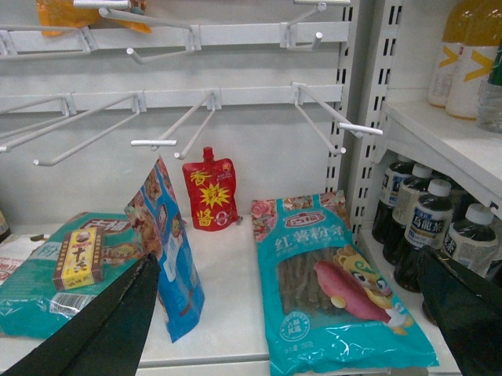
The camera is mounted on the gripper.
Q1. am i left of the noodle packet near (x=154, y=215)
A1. no

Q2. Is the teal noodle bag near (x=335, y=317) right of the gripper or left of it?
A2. right

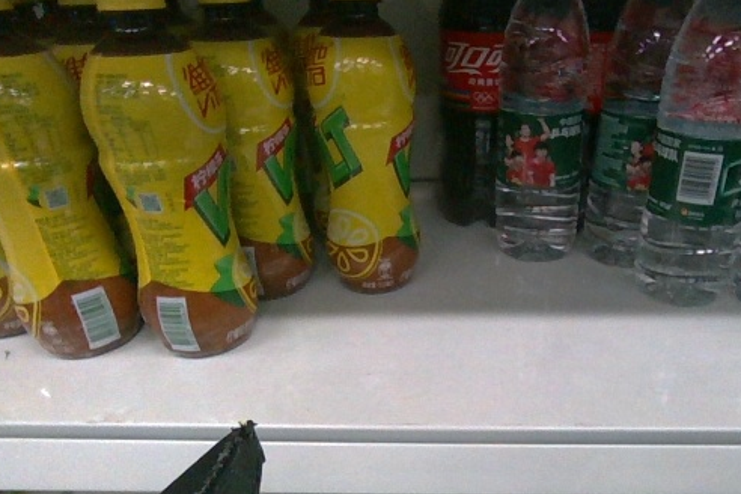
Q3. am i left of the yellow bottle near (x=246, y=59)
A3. no

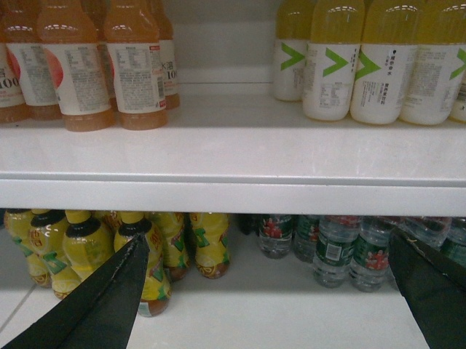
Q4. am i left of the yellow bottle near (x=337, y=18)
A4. yes

